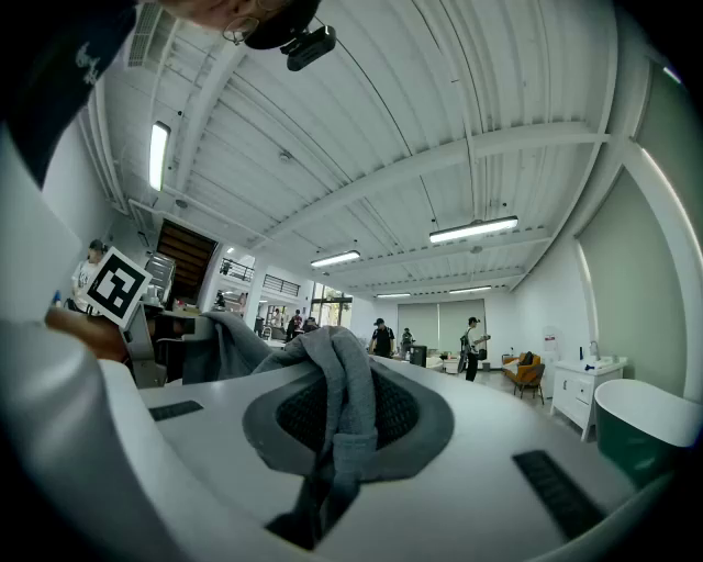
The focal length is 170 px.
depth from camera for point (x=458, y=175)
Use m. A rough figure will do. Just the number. 1.5
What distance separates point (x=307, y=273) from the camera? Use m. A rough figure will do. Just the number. 4.5
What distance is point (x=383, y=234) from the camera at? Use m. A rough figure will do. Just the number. 2.8
